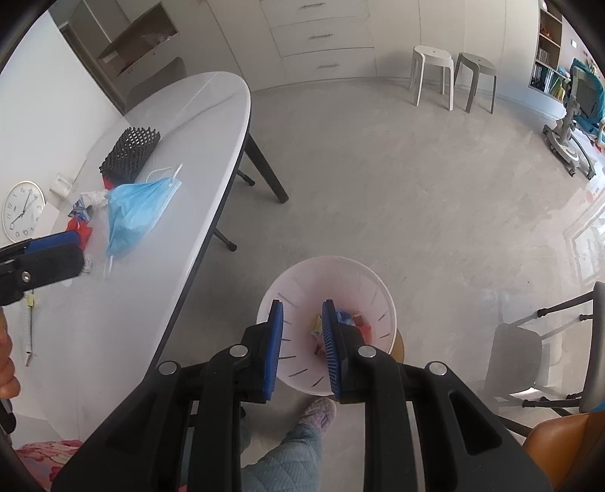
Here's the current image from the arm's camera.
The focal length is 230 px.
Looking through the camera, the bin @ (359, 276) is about 43.8 centimetres away.
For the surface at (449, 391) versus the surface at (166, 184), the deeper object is the surface at (166, 184).
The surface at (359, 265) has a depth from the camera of 40.3 centimetres.
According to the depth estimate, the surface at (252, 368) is 7.1 centimetres from the camera.
